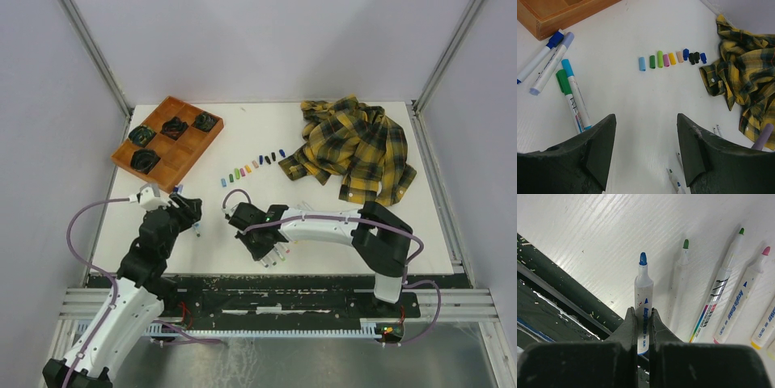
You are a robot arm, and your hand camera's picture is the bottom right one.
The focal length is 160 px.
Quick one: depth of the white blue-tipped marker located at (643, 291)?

10.2 centimeters

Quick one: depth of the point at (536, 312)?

19.7 centimeters

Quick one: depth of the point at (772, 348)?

17.8 centimeters

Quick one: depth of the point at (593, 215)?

13.3 centimeters

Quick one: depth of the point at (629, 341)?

7.7 centimeters

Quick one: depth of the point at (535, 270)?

18.7 centimeters

